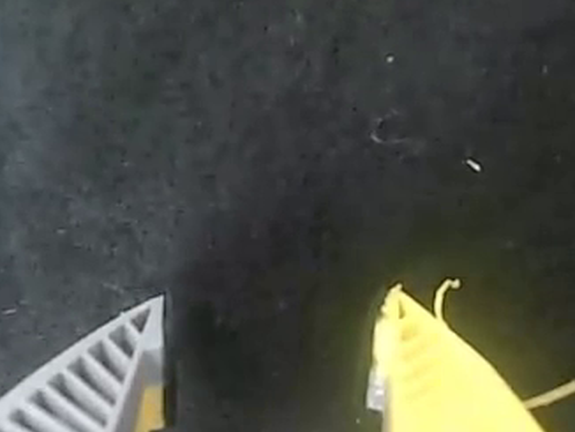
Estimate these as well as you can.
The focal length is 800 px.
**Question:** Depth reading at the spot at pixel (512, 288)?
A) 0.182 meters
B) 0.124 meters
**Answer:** B)

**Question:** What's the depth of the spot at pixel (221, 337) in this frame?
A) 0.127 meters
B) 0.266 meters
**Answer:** A)

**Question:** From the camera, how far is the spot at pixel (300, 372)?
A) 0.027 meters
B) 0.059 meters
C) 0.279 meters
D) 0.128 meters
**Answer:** D)

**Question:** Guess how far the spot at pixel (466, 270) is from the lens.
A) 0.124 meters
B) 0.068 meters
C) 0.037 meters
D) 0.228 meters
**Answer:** A)

